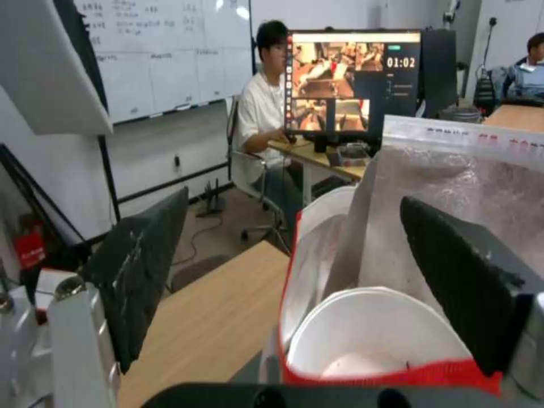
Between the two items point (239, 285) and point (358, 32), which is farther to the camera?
point (358, 32)

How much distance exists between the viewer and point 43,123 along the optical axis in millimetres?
1455

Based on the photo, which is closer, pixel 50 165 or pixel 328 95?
pixel 328 95

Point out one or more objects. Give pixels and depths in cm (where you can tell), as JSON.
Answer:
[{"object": "white round bowl", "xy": [368, 334]}, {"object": "bag", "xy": [453, 187], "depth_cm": 36.7}]

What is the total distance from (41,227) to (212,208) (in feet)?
4.959

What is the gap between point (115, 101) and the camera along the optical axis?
91.06 inches

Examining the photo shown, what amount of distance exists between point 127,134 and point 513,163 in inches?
111.76

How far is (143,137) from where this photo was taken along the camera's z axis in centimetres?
268.8

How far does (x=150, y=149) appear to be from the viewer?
2763 millimetres

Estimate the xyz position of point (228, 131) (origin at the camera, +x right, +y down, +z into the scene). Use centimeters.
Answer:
(-32.7, -43.2, 210.0)

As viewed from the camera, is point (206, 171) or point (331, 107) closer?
point (331, 107)

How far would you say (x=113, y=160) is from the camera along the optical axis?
100.59 inches

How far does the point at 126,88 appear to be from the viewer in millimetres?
2348

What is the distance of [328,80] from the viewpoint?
50.88 inches

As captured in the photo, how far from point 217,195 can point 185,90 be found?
95.2 centimetres

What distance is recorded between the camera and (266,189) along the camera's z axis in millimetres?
1980

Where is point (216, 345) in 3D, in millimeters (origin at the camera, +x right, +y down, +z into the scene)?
(-110, 210, 552)

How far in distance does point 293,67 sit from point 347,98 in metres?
0.281
